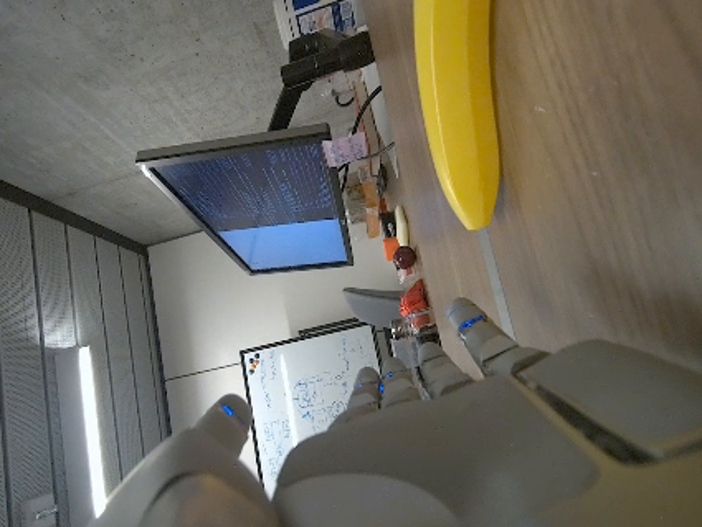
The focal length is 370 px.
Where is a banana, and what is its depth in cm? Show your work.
Position in the image: (458, 99)
Opposite edges: (423, 115), (495, 111)
Apparent span = sqrt((495 - 423)^2 + (115 - 111)^2) = 72 px
True span: about 3.7 cm
Depth = focal length * true span / apparent span = 370 * 3.7 / 72 = 19.0 cm
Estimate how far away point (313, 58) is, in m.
0.633
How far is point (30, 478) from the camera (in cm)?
142.1
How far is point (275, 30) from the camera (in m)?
1.143
